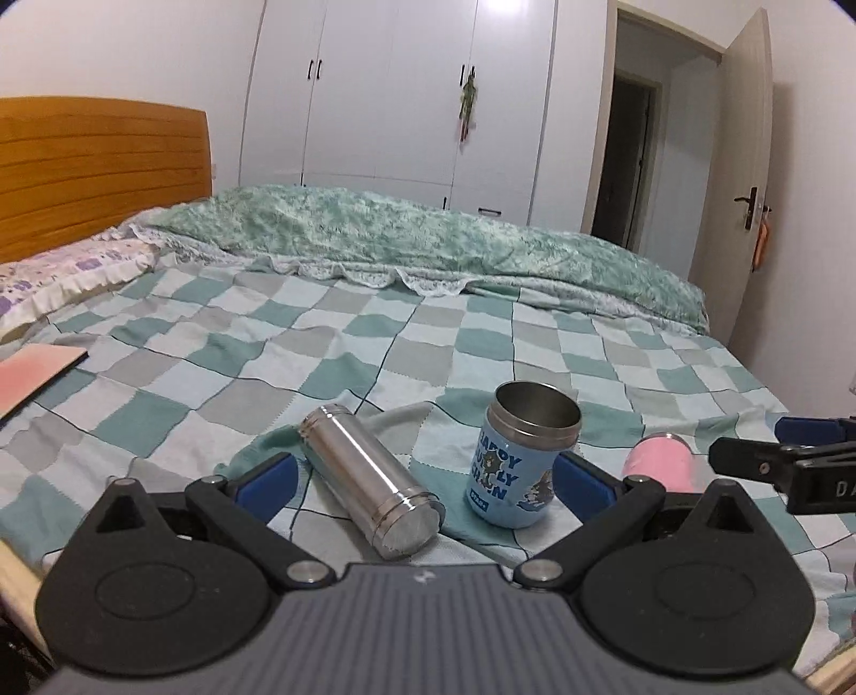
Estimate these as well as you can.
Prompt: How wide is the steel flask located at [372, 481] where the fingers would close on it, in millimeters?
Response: 61 millimeters

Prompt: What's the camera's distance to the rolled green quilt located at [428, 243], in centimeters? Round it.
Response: 104 centimeters

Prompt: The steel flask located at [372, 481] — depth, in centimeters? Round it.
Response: 30 centimeters

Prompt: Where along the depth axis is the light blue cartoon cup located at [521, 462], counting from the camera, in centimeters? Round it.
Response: 30 centimeters

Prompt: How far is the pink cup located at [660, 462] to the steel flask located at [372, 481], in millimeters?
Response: 259 millimeters

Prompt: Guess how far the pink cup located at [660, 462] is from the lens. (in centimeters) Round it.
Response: 32 centimeters

